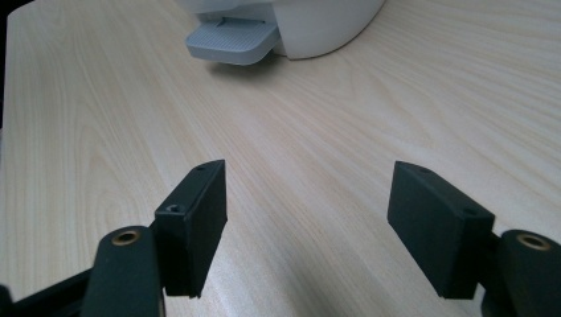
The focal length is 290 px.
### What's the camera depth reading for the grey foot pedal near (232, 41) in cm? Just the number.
20

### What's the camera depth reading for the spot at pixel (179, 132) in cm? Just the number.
20

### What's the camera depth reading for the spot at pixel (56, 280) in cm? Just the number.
15

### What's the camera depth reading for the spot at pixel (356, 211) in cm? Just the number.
14

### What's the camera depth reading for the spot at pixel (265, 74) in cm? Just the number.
22

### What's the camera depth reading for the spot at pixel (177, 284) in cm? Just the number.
7

